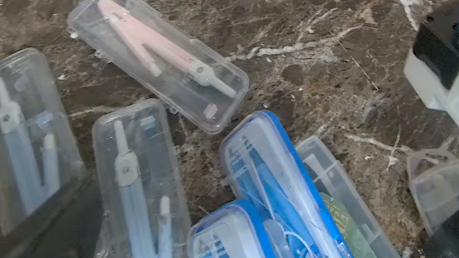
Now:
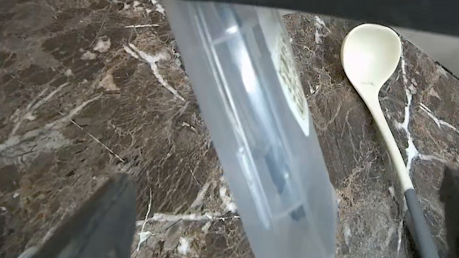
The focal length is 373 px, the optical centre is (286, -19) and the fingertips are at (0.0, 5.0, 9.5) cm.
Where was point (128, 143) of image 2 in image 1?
[382, 75]
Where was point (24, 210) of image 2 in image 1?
[306, 102]
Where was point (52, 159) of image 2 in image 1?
[324, 69]
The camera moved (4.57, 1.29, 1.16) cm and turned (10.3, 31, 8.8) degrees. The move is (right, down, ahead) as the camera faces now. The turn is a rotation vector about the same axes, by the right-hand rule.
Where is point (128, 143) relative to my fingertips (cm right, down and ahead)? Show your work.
In image 1: (382, 75)
Lens distortion: small
Corrected for the turn = (382, 75) rotated by (-10.3, -31, -8.8) degrees = (195, 151)
Disparity in x = 195 - 128 = 67 px
Pixels from centre = 195 - 286 = -91 px
Depth = (focal length * move right - pixels from centre * move ahead) / disparity = (373 * 4.57 - (-91) * 1.16) / 67 = (1704.61 - (-105.56)) / 67 = 1810.17 / 67 = 27.0 cm
Right of the camera ≈ -11.5 cm
Down from the camera ≈ 11.0 cm
Offset = (right, down, depth) - fingertips = (-11.5, 11.0, 27.0) - (0.0, 5.0, 9.5) = (-11.5, 6.0, 17.5) cm
Between the fingers? no
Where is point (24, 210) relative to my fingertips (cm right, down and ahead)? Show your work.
In image 1: (306, 102)
Lens distortion: small
Corrected for the turn = (306, 102) rotated by (-10.3, -31, -8.8) degrees = (111, 215)
Disparity in x = 111 - 24 = 87 px
Pixels from centre = 111 - 286 = -175 px
Depth = (focal length * move right - pixels from centre * move ahead) / disparity = (373 * 4.57 - (-175) * 1.16) / 87 = (1704.61 - (-203)) / 87 = 1907.61 / 87 = 21.9 cm
Right of the camera ≈ -15.5 cm
Down from the camera ≈ 12.6 cm
Offset = (right, down, depth) - fingertips = (-15.5, 12.6, 21.9) - (0.0, 5.0, 9.5) = (-15.5, 7.6, 12.4) cm
Between the fingers? no
